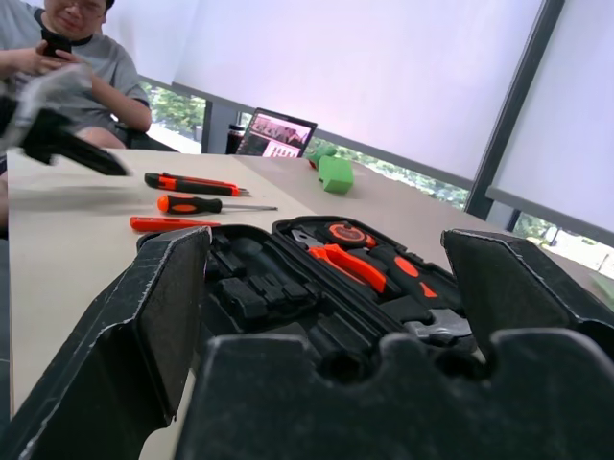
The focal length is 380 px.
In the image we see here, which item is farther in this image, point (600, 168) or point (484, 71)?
point (484, 71)

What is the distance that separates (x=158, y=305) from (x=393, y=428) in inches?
1.70

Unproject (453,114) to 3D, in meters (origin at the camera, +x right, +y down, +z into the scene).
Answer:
(0.382, -0.291, 0.968)

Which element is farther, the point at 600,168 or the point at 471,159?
the point at 471,159

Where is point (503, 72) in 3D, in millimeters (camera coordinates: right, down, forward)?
(463, -363, 877)

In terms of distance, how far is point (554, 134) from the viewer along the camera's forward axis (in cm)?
81.1

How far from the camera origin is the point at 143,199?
0.505 meters

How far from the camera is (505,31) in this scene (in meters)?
0.865

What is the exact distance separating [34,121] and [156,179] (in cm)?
17.4

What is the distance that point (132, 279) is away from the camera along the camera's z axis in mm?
65

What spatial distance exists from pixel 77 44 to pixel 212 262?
1097mm

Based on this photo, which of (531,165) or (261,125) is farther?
(261,125)

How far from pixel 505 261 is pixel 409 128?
1052 millimetres

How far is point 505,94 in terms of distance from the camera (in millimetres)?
880

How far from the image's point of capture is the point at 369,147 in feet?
3.744

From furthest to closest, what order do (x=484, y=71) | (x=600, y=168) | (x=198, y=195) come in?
(x=484, y=71) > (x=600, y=168) > (x=198, y=195)

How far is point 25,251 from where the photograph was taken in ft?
1.105

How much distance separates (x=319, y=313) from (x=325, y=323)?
0.059 ft

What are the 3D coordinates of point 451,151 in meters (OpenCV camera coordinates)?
(0.385, -0.199, 0.991)

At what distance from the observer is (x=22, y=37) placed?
40.89 inches

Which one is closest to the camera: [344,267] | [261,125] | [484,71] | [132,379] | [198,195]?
[132,379]

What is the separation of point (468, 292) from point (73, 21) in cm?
119.8

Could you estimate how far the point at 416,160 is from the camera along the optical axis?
3.458 ft
